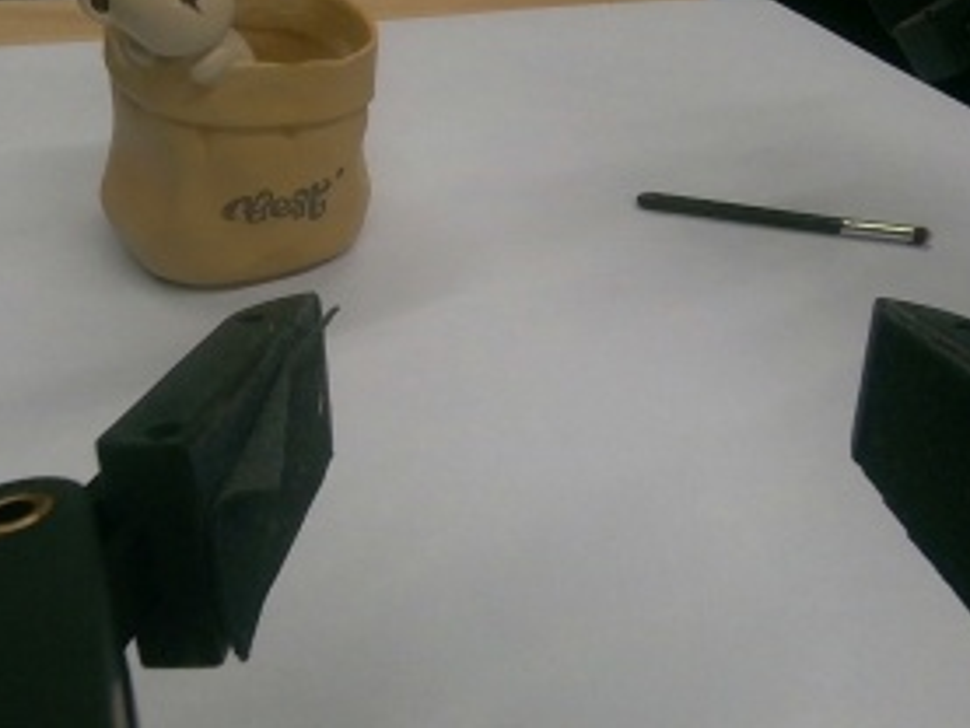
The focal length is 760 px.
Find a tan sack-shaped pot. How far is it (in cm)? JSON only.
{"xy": [236, 173], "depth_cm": 21.9}
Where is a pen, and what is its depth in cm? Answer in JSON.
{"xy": [803, 222], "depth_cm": 36.0}
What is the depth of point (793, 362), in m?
0.285
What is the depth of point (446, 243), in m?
0.291
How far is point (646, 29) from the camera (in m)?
0.524
